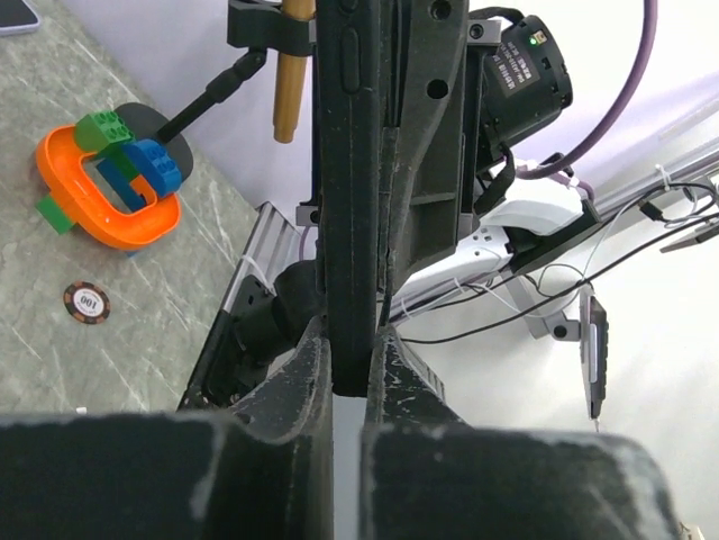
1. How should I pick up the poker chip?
Grip it gently by its opposite edges, since it lies flat on the surface.
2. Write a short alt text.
Gripper's view of a black object, robot equipment, and colourful blocks on a grey marbled surface.
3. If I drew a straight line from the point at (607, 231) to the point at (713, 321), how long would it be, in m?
0.643 metres
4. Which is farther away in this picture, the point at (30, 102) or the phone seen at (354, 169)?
the point at (30, 102)
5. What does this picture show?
A gripper holds a black object in front of robotic equipment and cables, beside a grey marbled surface with colourful toy blocks, an orange ring-shaped piece and a poker chip.
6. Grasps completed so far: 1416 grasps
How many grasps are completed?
So far, 1416 grasps have been completed.
